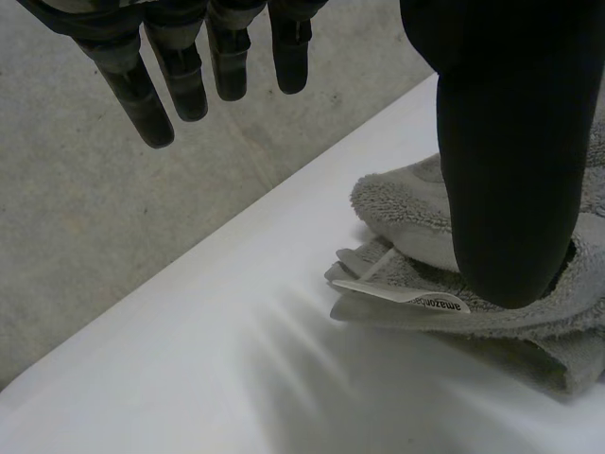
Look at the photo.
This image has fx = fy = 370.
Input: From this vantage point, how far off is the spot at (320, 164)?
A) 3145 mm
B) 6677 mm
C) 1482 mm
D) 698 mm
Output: D
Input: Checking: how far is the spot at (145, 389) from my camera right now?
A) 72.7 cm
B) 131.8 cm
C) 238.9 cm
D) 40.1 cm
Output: D
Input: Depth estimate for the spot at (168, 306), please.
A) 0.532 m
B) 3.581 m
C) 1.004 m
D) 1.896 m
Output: A
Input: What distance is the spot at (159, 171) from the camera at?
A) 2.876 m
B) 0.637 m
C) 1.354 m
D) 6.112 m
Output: B
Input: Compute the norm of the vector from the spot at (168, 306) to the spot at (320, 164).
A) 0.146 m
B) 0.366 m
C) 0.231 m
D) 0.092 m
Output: B
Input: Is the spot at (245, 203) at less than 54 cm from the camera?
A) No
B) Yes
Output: A
